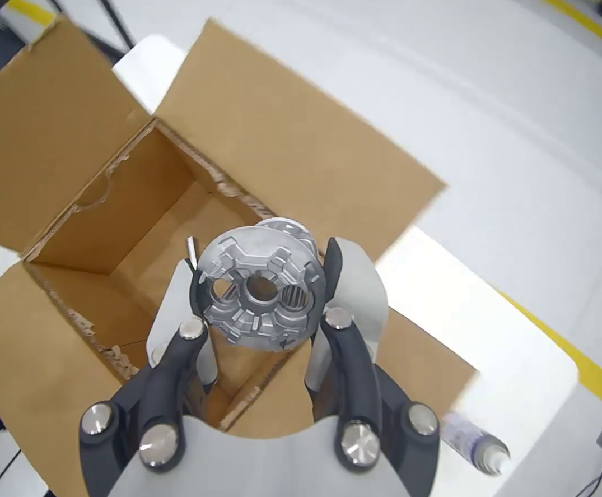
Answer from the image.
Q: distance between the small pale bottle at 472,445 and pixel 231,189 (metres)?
0.42 m
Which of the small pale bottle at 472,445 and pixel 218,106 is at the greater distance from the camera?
the small pale bottle at 472,445
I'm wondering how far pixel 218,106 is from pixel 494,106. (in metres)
1.38 m
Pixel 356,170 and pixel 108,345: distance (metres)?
0.32 m
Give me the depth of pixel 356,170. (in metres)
0.27 m
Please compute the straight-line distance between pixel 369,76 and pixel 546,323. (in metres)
1.20 m
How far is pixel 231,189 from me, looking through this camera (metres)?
0.30 m
